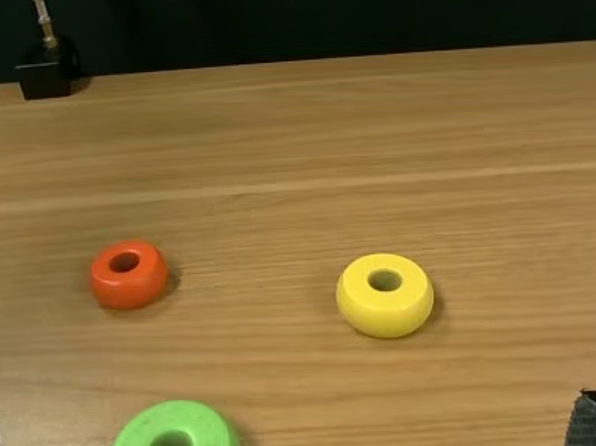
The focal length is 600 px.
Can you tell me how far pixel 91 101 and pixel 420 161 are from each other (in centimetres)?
31.7

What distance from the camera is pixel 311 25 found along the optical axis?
27.08 inches

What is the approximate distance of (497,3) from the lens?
0.665 meters

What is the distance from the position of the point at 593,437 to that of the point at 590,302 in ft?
0.822

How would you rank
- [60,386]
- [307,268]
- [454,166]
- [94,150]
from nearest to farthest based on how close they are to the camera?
1. [60,386]
2. [307,268]
3. [454,166]
4. [94,150]

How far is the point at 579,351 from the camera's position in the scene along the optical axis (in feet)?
0.945

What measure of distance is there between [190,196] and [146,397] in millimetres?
168

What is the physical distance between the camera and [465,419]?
0.262m

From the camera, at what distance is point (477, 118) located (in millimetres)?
480

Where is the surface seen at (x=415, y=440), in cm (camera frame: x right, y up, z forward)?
(5.0, -9.2, 25.5)

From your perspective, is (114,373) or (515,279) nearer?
(114,373)

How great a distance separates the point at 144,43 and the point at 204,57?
2.90 inches

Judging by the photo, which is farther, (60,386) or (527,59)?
(527,59)

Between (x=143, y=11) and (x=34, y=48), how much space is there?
148mm

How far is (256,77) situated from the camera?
0.574m

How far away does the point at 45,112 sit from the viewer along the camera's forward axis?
540mm

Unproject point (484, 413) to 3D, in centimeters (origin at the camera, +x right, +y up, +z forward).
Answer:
(8.2, -8.3, 26.4)

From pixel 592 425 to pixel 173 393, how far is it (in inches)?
8.79

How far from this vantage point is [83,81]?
0.594 metres

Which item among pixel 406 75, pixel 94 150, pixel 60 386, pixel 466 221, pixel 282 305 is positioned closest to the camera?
pixel 60 386

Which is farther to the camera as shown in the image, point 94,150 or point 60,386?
point 94,150

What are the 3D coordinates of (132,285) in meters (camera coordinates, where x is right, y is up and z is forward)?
(-0.089, -0.034, 0.317)

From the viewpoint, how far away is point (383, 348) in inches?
11.68
